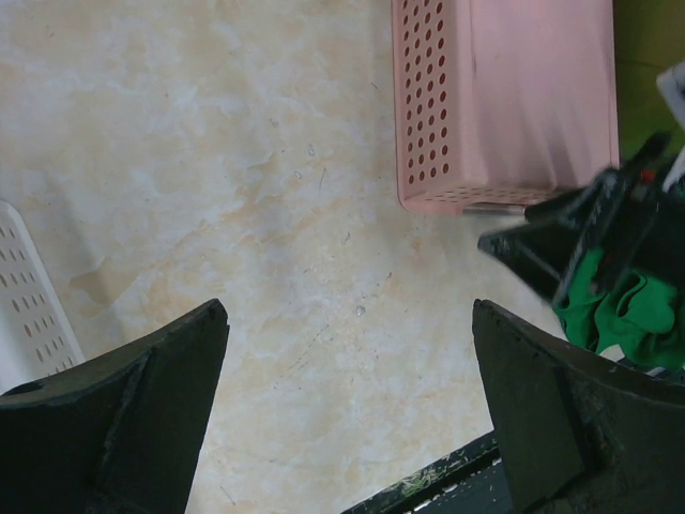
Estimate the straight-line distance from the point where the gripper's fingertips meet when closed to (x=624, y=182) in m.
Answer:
0.192

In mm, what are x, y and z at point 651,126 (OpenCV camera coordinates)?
(307, -132, 418)

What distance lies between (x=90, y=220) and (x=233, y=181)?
0.104 metres

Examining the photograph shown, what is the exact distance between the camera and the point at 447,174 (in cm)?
33.3

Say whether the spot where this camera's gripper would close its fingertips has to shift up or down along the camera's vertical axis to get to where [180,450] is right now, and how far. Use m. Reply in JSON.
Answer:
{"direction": "down", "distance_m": 0.031}

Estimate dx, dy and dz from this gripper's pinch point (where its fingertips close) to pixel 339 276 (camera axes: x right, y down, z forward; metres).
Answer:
(-0.008, -0.002, 0.216)

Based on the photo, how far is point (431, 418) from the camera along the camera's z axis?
40.0 centimetres

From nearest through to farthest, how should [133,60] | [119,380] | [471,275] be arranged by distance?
[119,380] → [133,60] → [471,275]

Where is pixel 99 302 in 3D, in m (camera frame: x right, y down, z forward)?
(-0.175, 0.031, 0.291)

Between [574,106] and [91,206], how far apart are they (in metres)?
0.404

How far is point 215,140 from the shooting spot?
32.6cm

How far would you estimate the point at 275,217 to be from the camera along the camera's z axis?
344 mm

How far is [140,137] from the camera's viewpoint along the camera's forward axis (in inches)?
11.99

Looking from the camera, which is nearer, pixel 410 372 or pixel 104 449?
pixel 104 449

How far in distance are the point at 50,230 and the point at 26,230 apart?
14mm

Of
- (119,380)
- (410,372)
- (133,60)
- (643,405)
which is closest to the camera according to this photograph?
(643,405)

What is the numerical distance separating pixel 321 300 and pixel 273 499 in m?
0.166

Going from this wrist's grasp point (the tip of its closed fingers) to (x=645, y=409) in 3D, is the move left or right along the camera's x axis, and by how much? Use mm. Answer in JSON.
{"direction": "right", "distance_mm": 43}

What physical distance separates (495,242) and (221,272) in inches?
8.46

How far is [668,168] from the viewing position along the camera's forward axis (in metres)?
0.250

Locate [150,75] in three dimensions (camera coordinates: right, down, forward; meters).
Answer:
(-0.147, -0.136, 0.308)

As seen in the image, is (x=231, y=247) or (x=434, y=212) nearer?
(x=231, y=247)

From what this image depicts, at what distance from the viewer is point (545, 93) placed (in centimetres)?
35.8

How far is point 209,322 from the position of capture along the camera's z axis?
0.131 m

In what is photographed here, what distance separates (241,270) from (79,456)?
266 mm

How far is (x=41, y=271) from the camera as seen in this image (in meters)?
0.277

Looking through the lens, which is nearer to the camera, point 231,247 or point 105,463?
point 105,463
